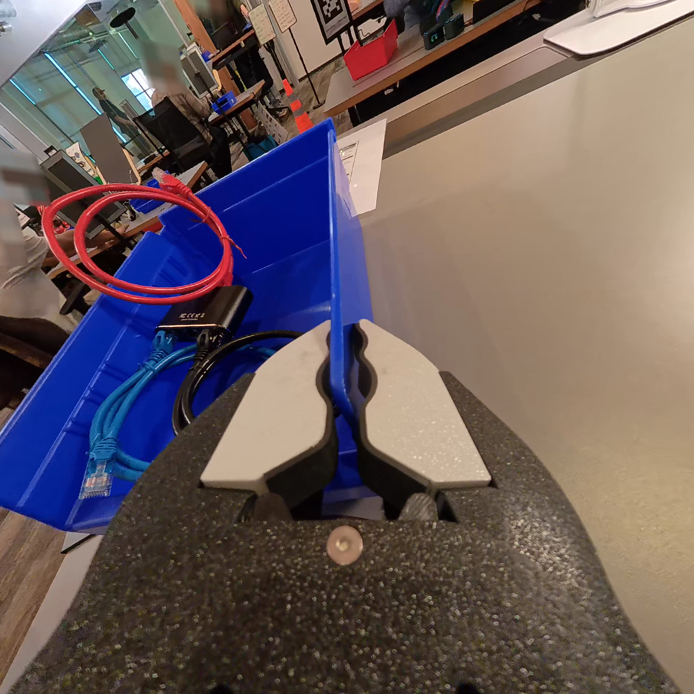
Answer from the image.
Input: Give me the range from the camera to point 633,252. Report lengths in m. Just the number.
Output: 0.182
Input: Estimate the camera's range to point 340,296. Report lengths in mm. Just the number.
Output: 124
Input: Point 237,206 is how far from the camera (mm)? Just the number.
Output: 312
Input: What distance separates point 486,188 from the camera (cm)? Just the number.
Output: 27.9
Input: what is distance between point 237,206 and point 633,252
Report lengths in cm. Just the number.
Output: 33.7
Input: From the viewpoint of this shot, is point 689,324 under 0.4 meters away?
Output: yes
